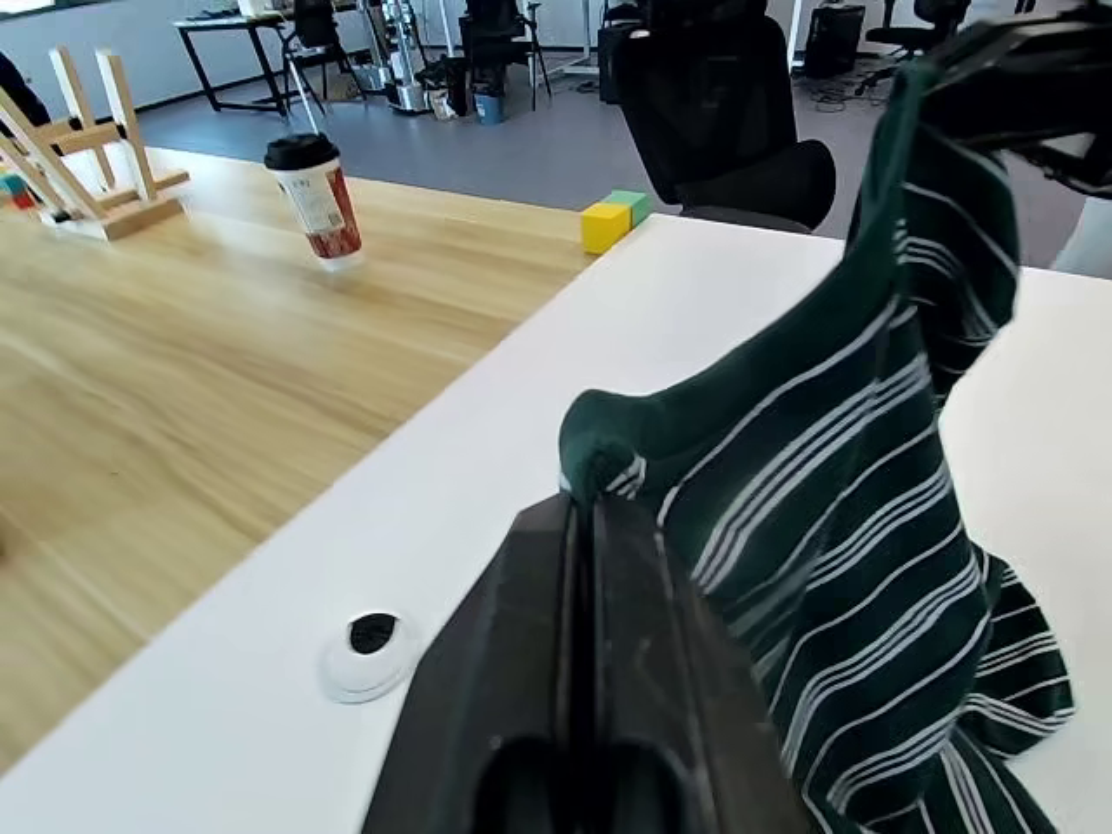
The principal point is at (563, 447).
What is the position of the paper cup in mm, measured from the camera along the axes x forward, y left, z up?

(596, 287, 291)

